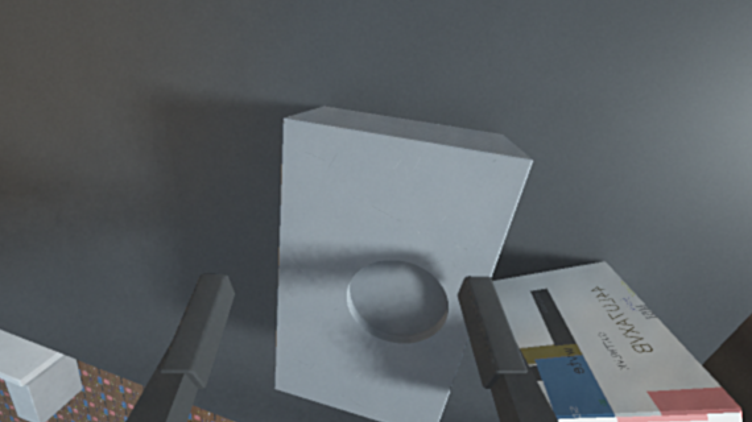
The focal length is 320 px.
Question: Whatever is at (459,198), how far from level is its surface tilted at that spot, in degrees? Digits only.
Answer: 0

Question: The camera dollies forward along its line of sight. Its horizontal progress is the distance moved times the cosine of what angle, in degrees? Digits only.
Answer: 65

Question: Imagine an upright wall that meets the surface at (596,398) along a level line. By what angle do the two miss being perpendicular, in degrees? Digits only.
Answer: 90

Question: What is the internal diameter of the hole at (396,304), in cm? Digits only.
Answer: 4.4

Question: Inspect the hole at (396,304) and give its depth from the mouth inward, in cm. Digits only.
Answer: 0.6

